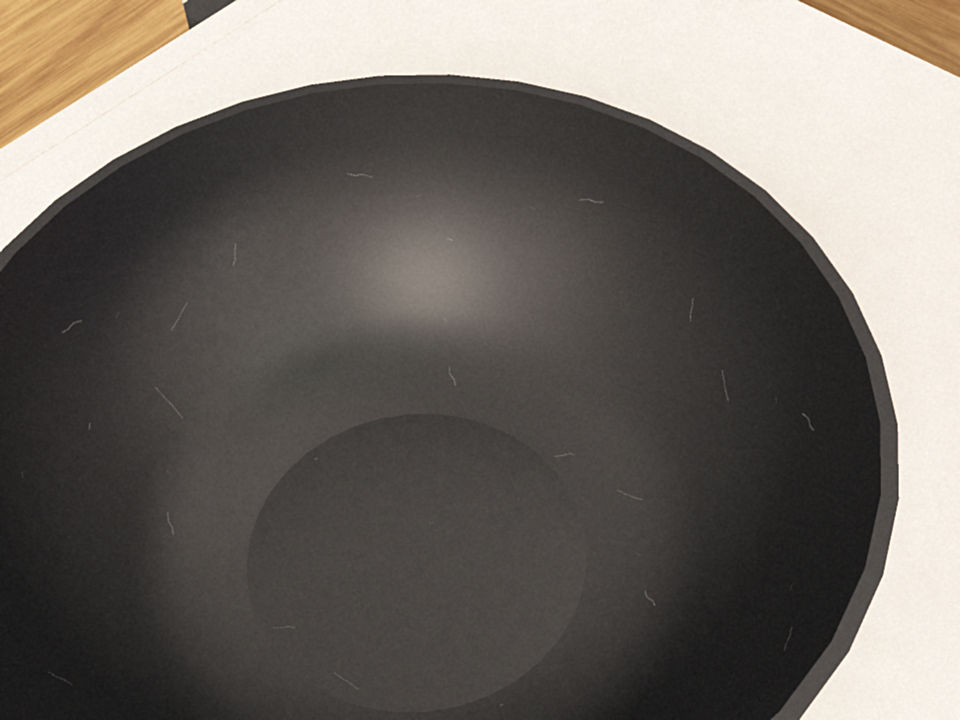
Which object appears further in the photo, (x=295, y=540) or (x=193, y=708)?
(x=295, y=540)

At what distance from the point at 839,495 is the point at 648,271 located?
73mm

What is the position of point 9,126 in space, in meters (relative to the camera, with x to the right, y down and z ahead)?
(-0.362, -0.180, 1.025)

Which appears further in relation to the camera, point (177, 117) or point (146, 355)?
point (177, 117)

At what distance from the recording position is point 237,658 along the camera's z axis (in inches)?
10.46

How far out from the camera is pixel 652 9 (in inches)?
15.71

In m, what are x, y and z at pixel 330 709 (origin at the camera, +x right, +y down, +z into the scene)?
(-0.029, 0.068, 0.260)

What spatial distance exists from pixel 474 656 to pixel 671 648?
40 mm

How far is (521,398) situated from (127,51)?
2.872 ft

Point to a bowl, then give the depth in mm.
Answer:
[432,423], 302 mm

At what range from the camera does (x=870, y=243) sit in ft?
1.110

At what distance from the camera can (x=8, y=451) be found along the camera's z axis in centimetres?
25.7

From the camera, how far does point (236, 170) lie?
292 mm

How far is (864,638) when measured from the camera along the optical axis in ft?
0.890

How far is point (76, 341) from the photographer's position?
0.276 meters

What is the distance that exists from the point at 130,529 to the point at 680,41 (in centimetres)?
21.6

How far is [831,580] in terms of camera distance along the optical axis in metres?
0.227

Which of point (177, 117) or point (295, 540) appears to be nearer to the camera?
point (295, 540)
